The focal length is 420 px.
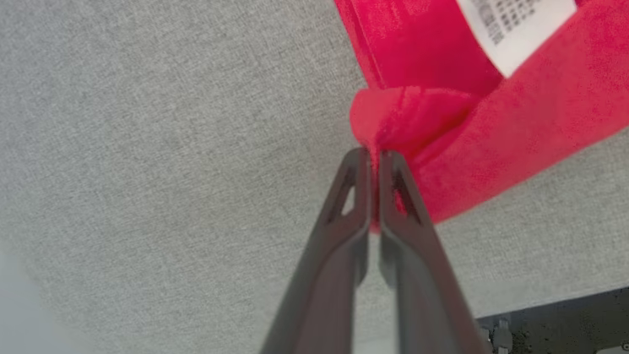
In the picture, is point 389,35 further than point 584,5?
Yes

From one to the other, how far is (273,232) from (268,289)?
3.8 centimetres

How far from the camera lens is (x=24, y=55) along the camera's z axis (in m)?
0.226

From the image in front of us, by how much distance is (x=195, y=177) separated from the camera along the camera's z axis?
8.47 inches

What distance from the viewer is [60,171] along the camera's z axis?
24.8cm

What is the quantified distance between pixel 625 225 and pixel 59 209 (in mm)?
301

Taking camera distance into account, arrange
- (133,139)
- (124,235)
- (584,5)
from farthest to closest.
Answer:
(124,235), (133,139), (584,5)

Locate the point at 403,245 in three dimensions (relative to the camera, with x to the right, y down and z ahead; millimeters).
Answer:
(17, 13, 79)

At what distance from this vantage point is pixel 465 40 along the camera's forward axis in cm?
14.7

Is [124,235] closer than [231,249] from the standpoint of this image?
No

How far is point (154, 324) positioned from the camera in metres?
0.276

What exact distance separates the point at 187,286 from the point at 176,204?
2.11 inches

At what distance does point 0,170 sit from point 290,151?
199 millimetres

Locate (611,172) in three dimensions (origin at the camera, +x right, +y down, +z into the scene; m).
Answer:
(0.121, -0.001, 0.155)

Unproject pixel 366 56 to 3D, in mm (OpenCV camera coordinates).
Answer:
(21, -48, 160)

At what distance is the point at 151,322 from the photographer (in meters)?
0.276

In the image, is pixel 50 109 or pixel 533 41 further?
pixel 50 109

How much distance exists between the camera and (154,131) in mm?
213

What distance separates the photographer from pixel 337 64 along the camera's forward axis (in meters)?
0.168

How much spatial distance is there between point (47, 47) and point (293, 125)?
0.138 m

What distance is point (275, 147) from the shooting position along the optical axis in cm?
19.3

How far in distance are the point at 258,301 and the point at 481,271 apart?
0.400 ft

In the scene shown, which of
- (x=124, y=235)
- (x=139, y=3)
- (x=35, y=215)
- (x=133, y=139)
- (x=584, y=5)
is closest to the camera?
(x=584, y=5)
